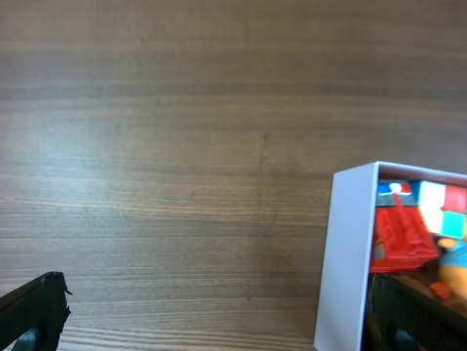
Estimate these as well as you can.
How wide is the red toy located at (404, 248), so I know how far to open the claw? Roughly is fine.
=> 5 centimetres
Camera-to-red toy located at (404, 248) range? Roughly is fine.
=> 26 centimetres
